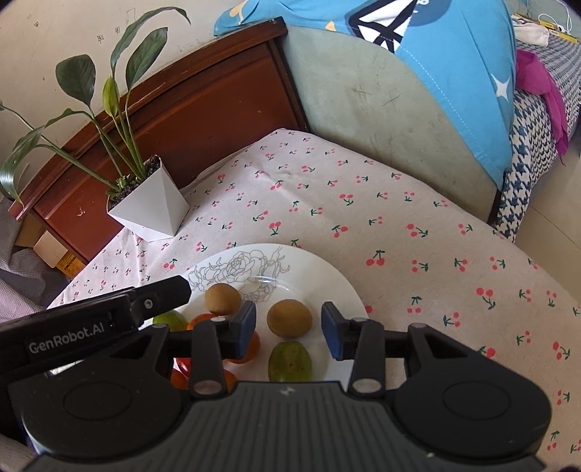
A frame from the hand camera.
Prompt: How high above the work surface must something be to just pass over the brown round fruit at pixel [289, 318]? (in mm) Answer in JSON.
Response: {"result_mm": 27}

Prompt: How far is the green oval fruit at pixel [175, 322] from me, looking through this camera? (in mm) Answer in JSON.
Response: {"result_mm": 197}

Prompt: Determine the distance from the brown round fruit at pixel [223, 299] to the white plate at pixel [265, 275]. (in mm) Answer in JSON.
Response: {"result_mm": 42}

